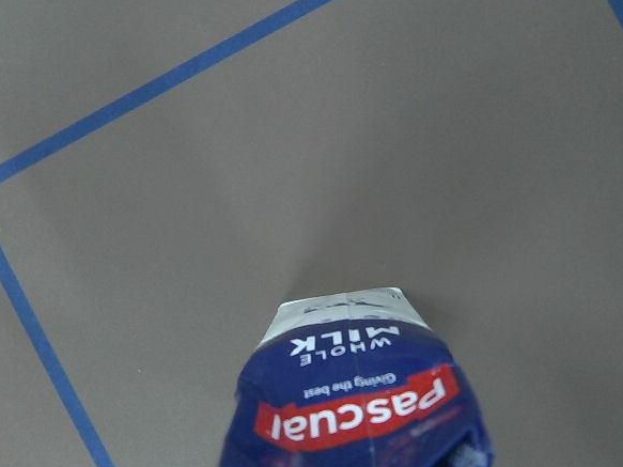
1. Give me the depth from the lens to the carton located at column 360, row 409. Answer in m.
0.141
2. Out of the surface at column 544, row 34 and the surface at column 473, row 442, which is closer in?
surface at column 473, row 442
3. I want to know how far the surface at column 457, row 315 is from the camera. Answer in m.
0.291
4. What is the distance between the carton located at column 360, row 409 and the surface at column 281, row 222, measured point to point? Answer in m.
0.169
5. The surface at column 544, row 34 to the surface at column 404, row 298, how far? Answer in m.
0.174
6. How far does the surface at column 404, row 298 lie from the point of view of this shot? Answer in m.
0.280
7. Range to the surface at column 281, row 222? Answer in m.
0.297
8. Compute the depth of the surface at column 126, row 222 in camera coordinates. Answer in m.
0.302
